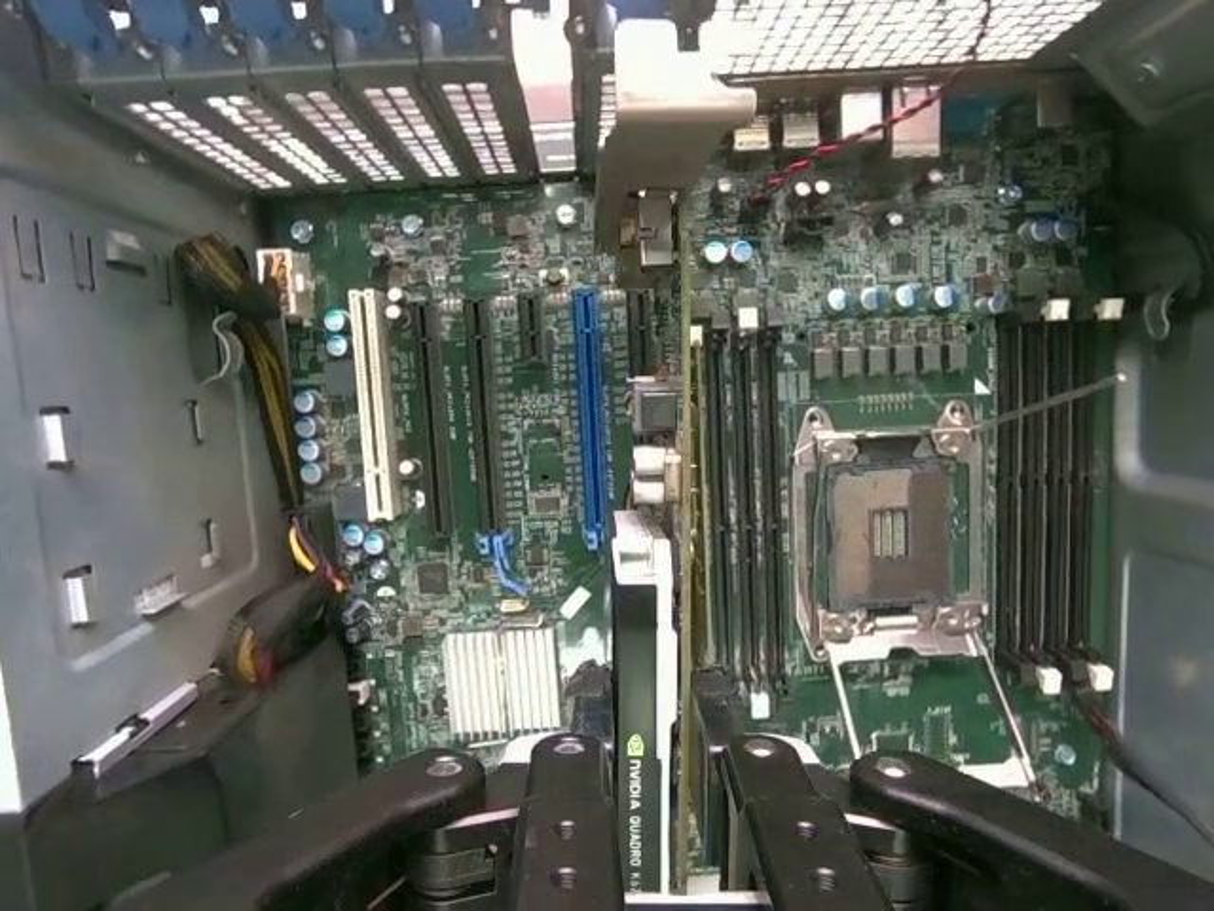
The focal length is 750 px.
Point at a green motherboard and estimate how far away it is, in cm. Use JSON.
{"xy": [879, 295], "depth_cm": 28.9}
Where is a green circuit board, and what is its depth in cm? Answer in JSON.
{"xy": [496, 245], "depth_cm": 28.6}
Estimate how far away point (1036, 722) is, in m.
0.309
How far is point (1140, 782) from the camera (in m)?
0.290
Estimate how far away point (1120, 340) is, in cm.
28.8
